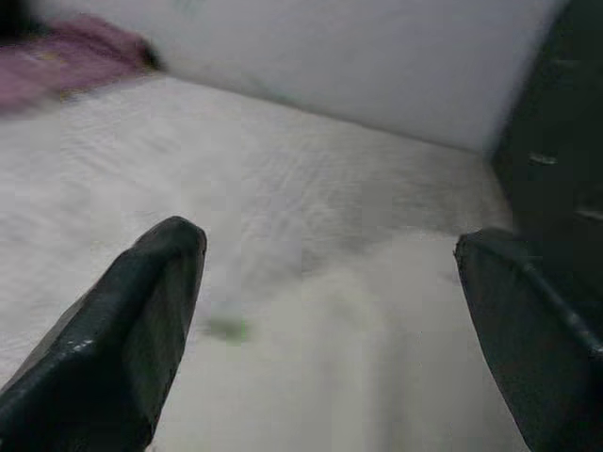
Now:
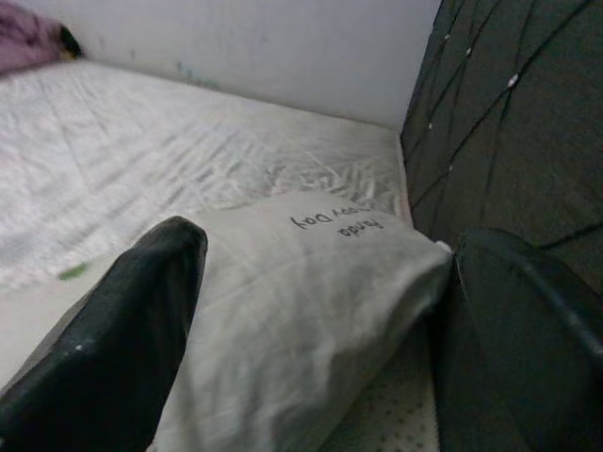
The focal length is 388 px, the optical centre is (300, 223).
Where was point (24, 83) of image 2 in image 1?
[109, 96]
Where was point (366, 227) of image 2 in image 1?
hidden
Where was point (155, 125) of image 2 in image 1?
[244, 145]
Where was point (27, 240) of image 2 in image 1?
hidden
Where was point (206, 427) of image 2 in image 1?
out of view
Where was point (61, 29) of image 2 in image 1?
[144, 43]
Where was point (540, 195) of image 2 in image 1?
out of view
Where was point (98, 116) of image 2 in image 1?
[187, 134]
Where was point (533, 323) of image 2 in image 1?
on the gripper
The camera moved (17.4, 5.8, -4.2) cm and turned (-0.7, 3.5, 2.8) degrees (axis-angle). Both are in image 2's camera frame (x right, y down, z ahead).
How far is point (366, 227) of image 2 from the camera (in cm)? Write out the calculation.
Match in image 1: hidden, so can't triangulate
Estimated depth ≈ 51.9 cm
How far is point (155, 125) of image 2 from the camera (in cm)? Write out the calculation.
Match in image 1: (244, 145)
Lens distortion: small
Without the rotation = (244, 145) rotated by (0.7, -3.5, -2.8) degrees = (215, 143)
Parallax in x = 215 - 155 = 60 px
Pixels from centre = 215 - 300 = -85 px
Depth = (focal length * move right - pixels from centre * move ahead) / parallax = (388 * 17.4 - (-85) * (-4.2)) / 60 = (6751.2 - 357) / 60 = 6394.2 / 60 = 106.6 cm
